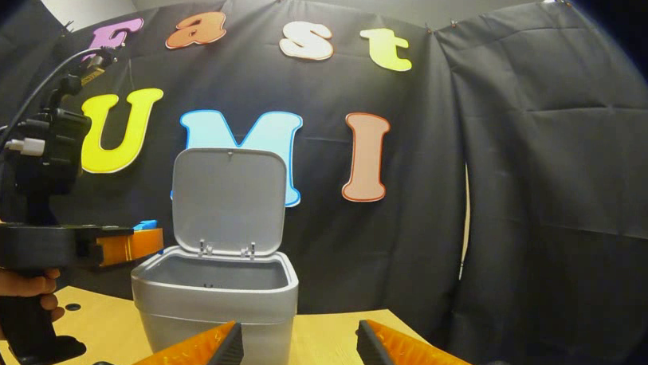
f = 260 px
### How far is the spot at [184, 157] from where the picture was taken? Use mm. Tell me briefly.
From the lens, the spot at [184, 157] is about 363 mm away.

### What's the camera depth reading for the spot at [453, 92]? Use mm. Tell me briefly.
Measured from the camera, the spot at [453, 92] is 822 mm away.

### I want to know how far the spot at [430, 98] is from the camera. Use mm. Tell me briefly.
The spot at [430, 98] lies at roughly 832 mm from the camera.

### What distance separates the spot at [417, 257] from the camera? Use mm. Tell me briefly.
The distance from the camera to the spot at [417, 257] is 783 mm.

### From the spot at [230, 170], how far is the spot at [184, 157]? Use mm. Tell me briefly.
The spot at [230, 170] and the spot at [184, 157] are 82 mm apart.

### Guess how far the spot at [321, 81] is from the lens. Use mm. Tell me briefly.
Along the camera's viewing axis, the spot at [321, 81] is 738 mm out.

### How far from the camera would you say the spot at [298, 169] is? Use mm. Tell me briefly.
The distance between the lens and the spot at [298, 169] is 674 mm.

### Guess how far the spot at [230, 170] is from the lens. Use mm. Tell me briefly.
The range from the camera to the spot at [230, 170] is 390 mm.

